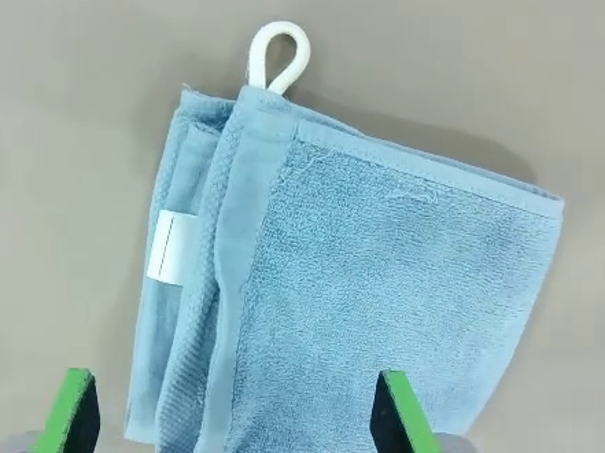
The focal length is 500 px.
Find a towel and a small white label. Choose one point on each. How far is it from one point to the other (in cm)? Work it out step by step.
Towel: pixel (354, 256), depth ≈ 20.4 cm
Small white label: pixel (174, 242), depth ≈ 20.5 cm
Offset across the image ≈ 7.5 cm
Depth offset = 20.5 − 20.4 = 0.1 cm
Total distance = √(offset across the image² + depth offset²) = √(7.5² + 0.1²) = 7.5 cm
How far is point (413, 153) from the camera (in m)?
0.184
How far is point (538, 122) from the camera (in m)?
0.196
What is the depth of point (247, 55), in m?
0.187
